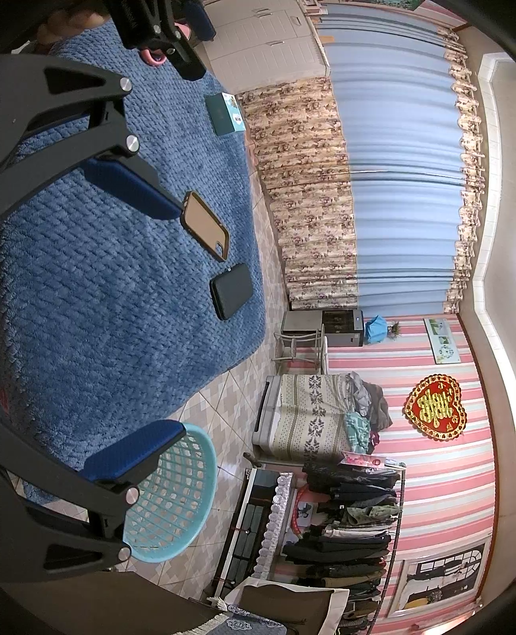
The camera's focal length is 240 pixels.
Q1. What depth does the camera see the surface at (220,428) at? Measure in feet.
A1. 4.8 ft.

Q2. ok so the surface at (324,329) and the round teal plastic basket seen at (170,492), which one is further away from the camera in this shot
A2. The surface at (324,329).

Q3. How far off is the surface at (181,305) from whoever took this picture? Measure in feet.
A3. 1.2 ft.

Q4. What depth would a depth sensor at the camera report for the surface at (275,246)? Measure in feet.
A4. 9.3 ft.

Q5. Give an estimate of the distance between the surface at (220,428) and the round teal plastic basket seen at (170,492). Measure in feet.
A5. 3.7 ft.

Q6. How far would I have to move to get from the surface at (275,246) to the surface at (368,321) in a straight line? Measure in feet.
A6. 5.0 ft.

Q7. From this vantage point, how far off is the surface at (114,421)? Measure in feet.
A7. 0.7 ft.

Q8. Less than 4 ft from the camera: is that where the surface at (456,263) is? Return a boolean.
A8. False

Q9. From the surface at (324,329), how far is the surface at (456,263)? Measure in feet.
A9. 6.6 ft.

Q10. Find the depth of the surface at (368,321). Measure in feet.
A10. 9.6 ft.

